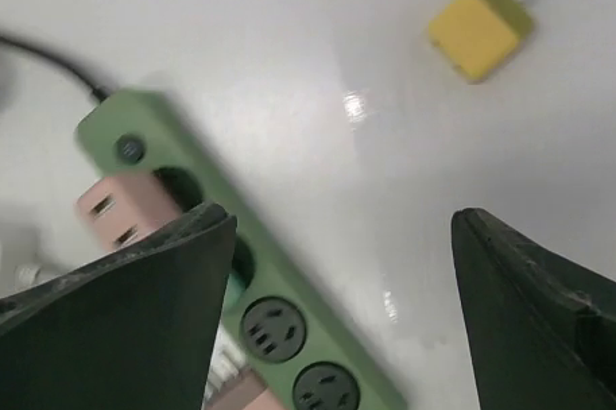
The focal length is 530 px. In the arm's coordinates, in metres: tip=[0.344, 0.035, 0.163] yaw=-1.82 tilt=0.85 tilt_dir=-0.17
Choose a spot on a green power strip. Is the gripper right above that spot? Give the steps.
Green power strip: pixel (318, 370)
Going straight down, the gripper lands at: (369, 176)
Error right in the picture ≈ -0.024 m
Error up in the picture ≈ -0.101 m
Picture right, in the arm's axes = (cos(yaw), sin(yaw)) = (cos(-1.82), sin(-1.82)) = (-0.247, -0.969)
Picture up, in the arm's axes = (-sin(yaw), cos(yaw)) = (0.969, -0.247)
Move = error right × picture right + error up × picture up = -0.024 × (-0.247, -0.969) + (-0.101) × (0.969, -0.247) = (-0.092, 0.048) m
Goal = tip + move = (0.344, 0.035) + (-0.092, 0.048) = (0.252, 0.083) m
Length of the move = √((-0.092)² + 0.048²) = 0.104 m
Lined up (within 0.02 m)? 0.104 ≥ 0.02, so no
